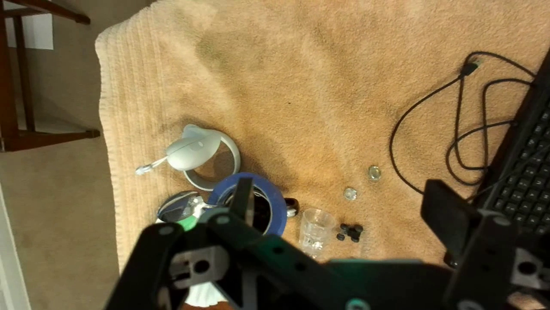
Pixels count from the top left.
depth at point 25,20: 1285 mm
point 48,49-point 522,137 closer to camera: point 522,137
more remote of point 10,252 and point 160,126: point 10,252
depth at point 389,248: 490 mm
